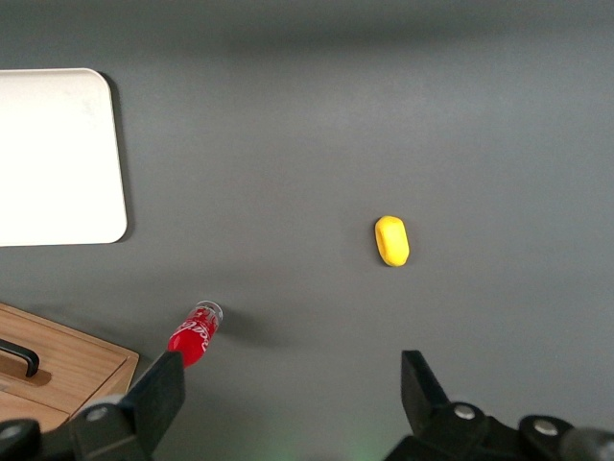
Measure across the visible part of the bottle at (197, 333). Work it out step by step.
Physical span ≈ 4.7 cm
Edges: (184, 322), (208, 342)
Apparent span = √((208 - 184)² + (342 - 322)²) = 31 px
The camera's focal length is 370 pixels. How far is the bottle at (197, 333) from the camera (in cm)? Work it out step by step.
Distance = focal length × physical span / apparent span = 370 × 4.7 / 31 = 56.1 cm
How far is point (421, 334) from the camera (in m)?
0.645
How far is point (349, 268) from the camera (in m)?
0.620
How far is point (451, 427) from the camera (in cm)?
8.8
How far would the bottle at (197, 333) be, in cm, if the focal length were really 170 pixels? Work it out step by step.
Distance = focal length × physical span / apparent span = 170 × 4.7 / 31 = 25.8 cm
